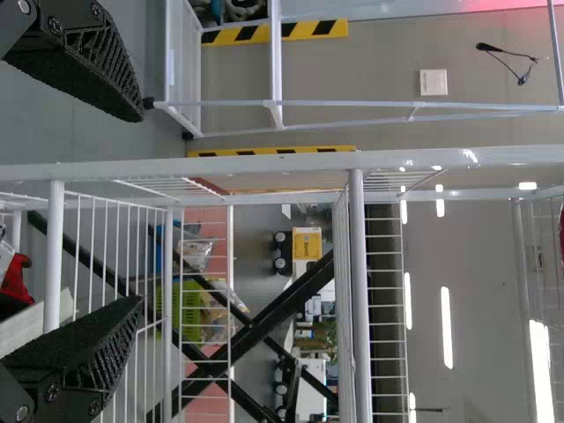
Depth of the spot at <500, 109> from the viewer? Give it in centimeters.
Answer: 150.8 cm
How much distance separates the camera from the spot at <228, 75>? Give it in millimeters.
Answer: 1685 mm
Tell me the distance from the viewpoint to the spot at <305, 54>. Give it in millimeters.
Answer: 1651 mm
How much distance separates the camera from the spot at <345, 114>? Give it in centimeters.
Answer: 158.4 cm
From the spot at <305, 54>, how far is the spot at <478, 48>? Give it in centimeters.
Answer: 79.1 cm
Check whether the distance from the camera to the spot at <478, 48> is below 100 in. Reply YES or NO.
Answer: YES
